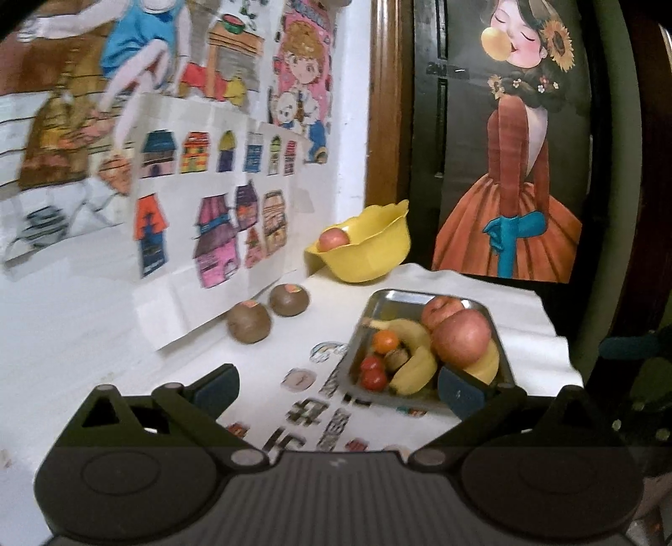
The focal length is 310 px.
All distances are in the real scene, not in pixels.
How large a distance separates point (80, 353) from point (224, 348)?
7.56 inches

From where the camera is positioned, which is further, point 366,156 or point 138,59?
point 366,156

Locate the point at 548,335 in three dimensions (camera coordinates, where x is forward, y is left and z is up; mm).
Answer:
(434, -354, -75)

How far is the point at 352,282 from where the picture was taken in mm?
601

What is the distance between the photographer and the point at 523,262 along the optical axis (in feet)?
3.126

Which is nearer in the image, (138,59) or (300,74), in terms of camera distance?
(138,59)

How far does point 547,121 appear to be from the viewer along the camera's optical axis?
762 millimetres

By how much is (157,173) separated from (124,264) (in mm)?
96

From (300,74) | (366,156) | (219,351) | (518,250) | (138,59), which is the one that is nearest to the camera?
(138,59)

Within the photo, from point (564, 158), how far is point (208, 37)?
1.102 m

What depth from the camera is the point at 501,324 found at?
0.474m

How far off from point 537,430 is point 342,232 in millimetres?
578

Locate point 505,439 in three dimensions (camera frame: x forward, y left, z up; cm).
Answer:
(5.8, -3.9, -3.4)

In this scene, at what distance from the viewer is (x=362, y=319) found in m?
0.432

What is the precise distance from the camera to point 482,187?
2.872ft

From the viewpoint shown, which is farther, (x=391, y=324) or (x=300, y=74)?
(x=300, y=74)

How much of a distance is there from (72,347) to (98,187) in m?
0.140

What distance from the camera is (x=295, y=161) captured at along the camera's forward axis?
1.688ft

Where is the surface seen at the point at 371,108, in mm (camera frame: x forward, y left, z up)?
(655, -80, 437)

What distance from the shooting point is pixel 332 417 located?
0.280 meters

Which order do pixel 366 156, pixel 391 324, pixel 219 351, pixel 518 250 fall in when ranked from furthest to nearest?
pixel 518 250, pixel 366 156, pixel 391 324, pixel 219 351

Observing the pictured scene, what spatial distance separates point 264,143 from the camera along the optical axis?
1.368 ft

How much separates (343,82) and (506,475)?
31.65 inches
